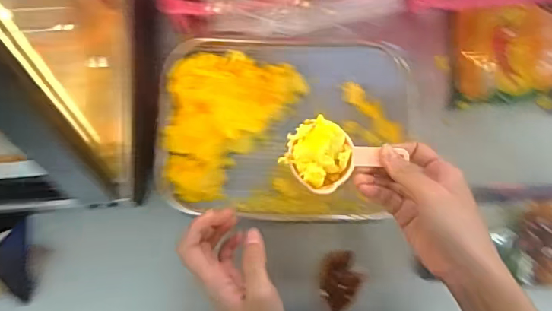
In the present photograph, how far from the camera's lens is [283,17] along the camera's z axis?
536mm

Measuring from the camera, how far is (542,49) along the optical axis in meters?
0.544

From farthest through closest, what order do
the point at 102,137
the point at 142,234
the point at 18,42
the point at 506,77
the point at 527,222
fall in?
1. the point at 142,234
2. the point at 506,77
3. the point at 527,222
4. the point at 102,137
5. the point at 18,42

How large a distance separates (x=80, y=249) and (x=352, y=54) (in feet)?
1.441

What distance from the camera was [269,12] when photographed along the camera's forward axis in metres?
0.528

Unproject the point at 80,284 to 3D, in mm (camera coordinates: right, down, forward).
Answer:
(-258, 170, 605)

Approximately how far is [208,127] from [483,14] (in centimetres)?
37.1

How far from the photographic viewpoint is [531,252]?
510 mm

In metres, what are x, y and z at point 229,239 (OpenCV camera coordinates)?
(-0.046, 0.081, 0.446)

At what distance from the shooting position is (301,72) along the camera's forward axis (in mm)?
584

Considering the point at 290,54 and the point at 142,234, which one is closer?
the point at 290,54

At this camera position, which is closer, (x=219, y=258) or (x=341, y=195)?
(x=219, y=258)

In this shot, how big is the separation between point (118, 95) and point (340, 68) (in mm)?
278

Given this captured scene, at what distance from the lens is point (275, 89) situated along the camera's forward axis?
54.1cm

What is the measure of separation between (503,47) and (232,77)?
0.337m

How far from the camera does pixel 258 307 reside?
363 millimetres

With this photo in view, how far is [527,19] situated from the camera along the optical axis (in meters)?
0.548

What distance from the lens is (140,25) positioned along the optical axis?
583 mm

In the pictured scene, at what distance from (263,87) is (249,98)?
0.022 meters

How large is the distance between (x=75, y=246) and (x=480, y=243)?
0.491 meters

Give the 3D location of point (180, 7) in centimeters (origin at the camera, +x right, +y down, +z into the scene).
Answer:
(-10.8, -16.8, 50.9)

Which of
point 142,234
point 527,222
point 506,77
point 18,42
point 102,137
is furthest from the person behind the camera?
point 142,234

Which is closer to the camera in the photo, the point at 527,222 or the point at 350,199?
the point at 527,222
